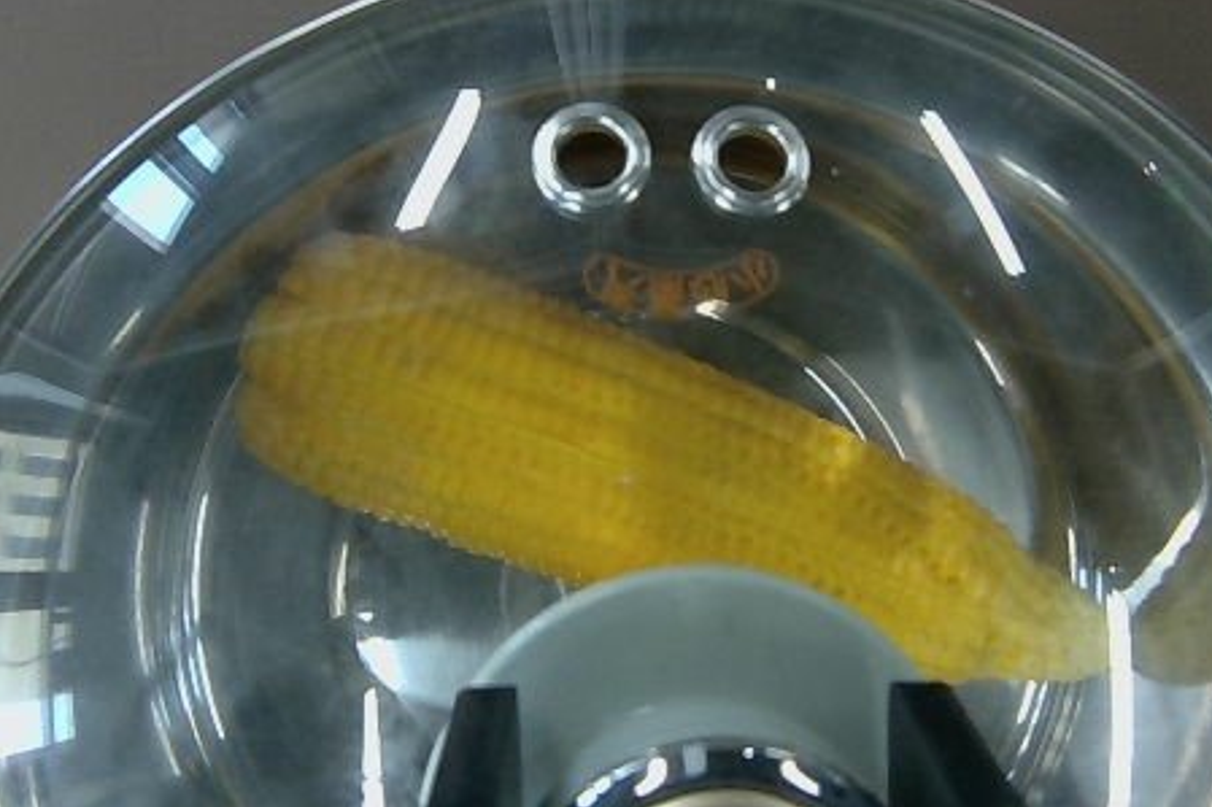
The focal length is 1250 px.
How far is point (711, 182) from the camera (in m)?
0.233
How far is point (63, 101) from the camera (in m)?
0.316
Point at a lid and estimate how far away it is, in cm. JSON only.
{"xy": [611, 252], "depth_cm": 24.5}
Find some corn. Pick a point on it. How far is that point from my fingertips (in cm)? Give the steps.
Where the fingertips would meet: at (702, 752), depth ≈ 16.0 cm
Corn: at (425, 392), depth ≈ 22.6 cm
Ahead = object depth - fingertip depth = 22.6 - 16.0 = 6.6 cm
Right of the fingertips ≈ -4.6 cm
Down from the fingertips ≈ -4.0 cm
Distance = sqrt(ahead^2 + right^2 + down^2) = sqrt(6.6^2 + (-4.6)^2 + (-4.0)^2) = 9.0 cm
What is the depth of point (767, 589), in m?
0.162
